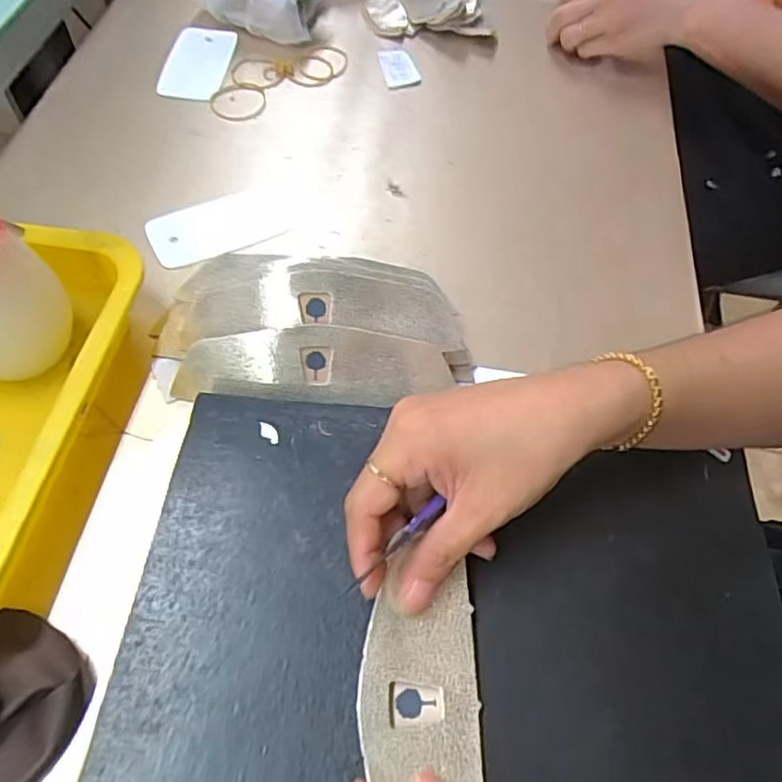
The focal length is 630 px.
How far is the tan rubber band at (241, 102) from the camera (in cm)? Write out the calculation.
Endpoints: (209, 102), (266, 102)
True span ≈ 4.8 cm
Span in the image = 266 - 209 = 57 px
Depth = focal length * true span / span in the image = 630 * 4.8 / 57 = 53.1 cm
